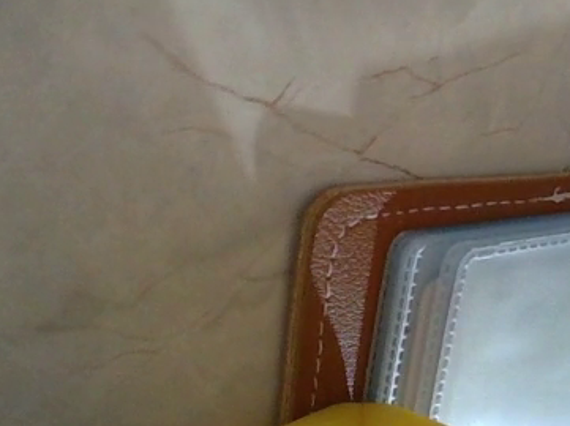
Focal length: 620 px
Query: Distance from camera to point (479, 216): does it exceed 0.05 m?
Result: Yep.
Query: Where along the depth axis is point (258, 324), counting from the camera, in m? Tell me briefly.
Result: Maybe 0.083 m.
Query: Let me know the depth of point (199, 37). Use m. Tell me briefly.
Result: 0.065 m from the camera.
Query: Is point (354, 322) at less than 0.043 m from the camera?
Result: Nope.
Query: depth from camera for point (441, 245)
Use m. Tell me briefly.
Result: Roughly 0.083 m from the viewpoint.
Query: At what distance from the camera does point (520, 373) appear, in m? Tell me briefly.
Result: 0.098 m, roughly.
